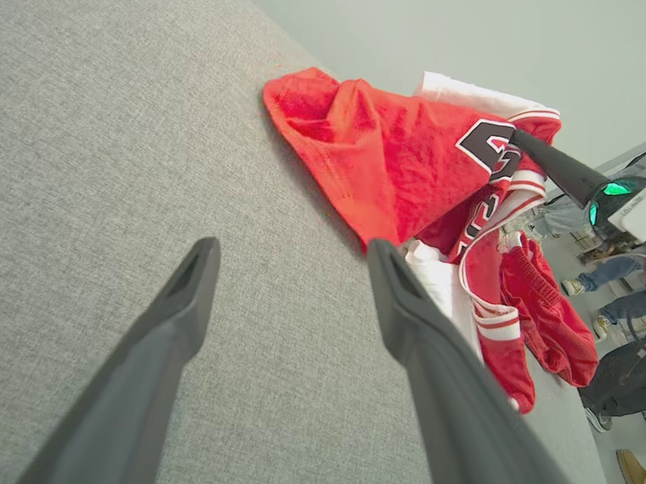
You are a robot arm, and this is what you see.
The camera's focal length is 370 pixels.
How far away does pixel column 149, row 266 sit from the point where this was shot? Roughly 0.162m.
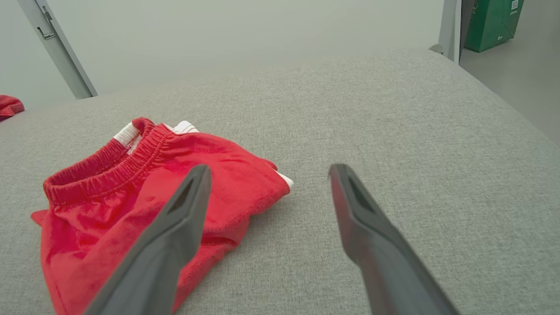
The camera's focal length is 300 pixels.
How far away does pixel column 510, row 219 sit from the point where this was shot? Roughly 0.212m.
